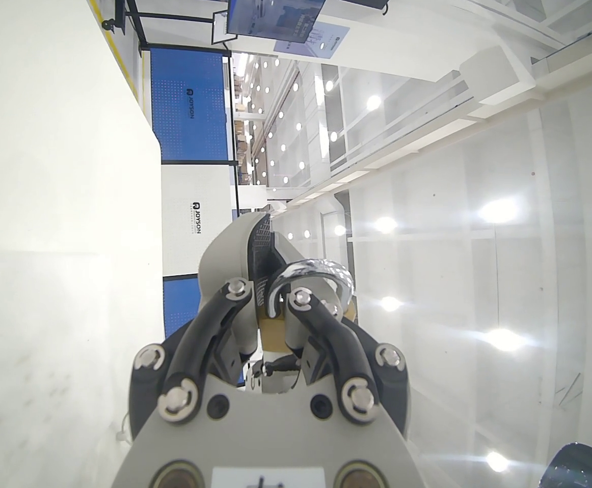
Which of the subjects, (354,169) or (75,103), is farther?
(354,169)

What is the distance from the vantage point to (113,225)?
30.3 centimetres

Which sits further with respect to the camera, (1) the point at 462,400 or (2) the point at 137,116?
(1) the point at 462,400

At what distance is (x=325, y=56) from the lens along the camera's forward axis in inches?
129.84

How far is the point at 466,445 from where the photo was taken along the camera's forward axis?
6.027 m

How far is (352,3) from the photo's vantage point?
2475 mm

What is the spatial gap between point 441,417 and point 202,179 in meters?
8.253

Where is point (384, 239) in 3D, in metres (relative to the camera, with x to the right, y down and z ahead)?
(2.540, -0.118, 7.176)

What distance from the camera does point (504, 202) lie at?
4.471 meters

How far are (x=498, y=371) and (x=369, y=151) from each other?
5.748 meters

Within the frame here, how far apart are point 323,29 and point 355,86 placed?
4.183 m

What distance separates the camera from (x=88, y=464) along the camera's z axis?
0.207 metres

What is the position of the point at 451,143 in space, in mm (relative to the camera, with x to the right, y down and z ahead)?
(3144, -2041, 5011)

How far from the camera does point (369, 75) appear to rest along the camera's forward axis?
5930 mm

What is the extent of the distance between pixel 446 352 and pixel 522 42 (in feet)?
20.461

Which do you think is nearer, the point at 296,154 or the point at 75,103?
the point at 75,103

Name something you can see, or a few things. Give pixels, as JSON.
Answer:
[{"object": "brass padlock", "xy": [274, 329]}, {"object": "silver shackle", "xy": [315, 270]}]

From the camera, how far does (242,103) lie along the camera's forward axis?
8909mm
